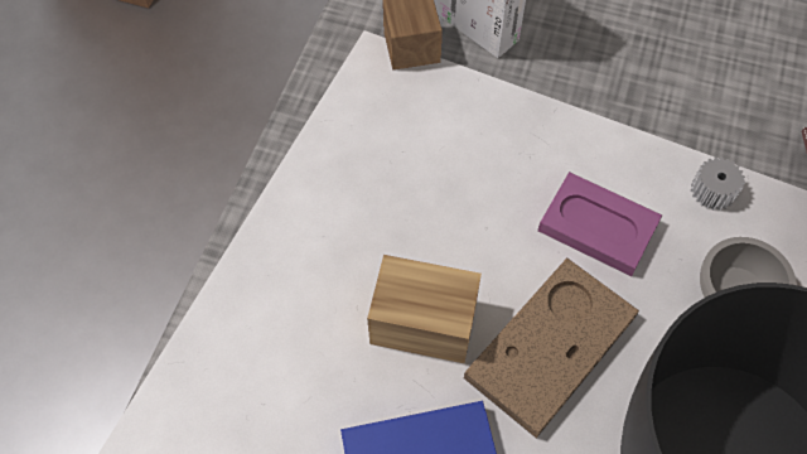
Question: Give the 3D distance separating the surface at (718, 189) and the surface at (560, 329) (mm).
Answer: Around 140 mm.

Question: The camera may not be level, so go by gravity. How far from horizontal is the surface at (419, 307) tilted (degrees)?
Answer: Around 0°.

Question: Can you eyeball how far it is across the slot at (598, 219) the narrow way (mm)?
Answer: Around 22 mm.

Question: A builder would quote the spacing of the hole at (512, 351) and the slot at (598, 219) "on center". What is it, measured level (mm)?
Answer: Around 105 mm.

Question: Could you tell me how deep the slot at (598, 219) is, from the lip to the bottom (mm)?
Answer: Around 4 mm.

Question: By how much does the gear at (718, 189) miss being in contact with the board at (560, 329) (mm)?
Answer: Around 93 mm.

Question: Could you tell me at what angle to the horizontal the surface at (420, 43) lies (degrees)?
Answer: Around 90°.

